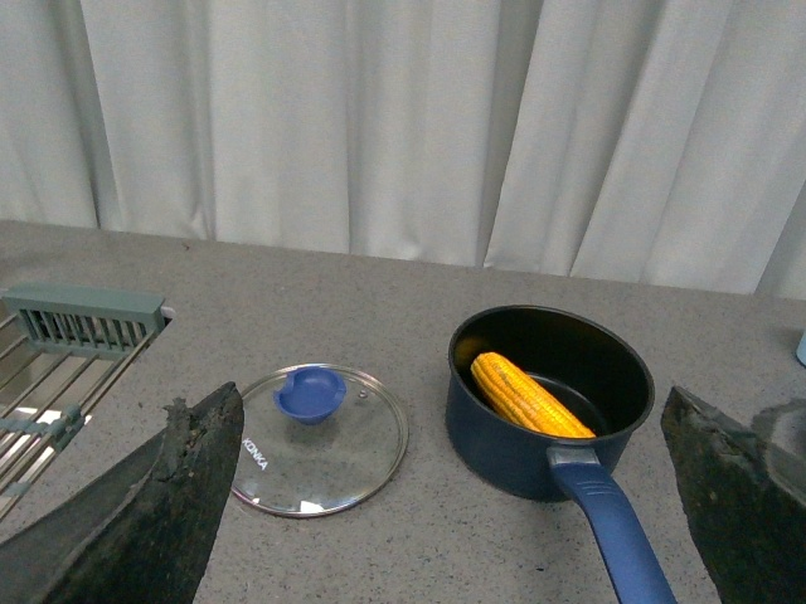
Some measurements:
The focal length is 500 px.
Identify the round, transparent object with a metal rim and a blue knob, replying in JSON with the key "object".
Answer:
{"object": "pot lid"}
Which direction along each gripper axis, and how far, to get the fingertips on the pot handle @ 624,542 (centimeters)? Roughly is fine. Use signs: + is right and down and forward.
Answer:
[+11, +18, +9]
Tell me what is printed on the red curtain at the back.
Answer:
The curtain is white, with no visible print.
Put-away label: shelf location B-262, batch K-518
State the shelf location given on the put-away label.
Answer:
B-262
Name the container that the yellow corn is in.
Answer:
The dark blue pot
